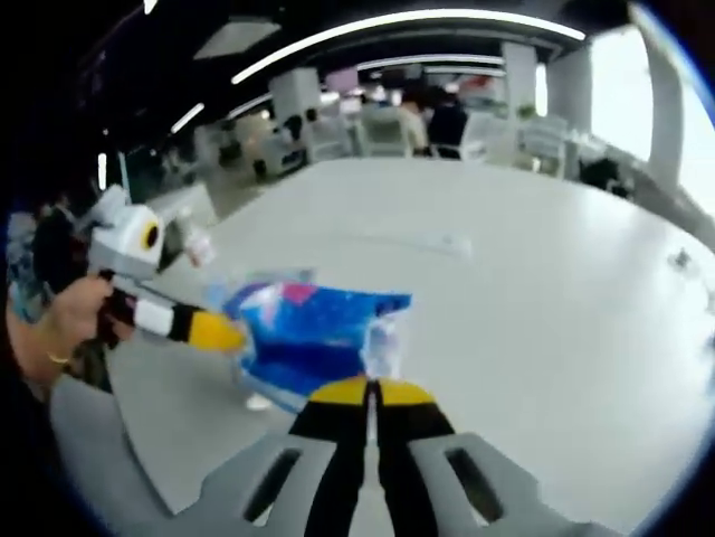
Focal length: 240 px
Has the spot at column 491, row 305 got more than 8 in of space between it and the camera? yep
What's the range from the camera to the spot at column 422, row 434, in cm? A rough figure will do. That's 6 cm.
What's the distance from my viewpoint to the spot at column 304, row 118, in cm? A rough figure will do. 243 cm.
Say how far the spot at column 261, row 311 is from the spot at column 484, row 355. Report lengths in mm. Around 236 mm.
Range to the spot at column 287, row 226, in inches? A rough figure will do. Somewhere near 22 in.
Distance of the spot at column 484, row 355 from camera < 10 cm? nope
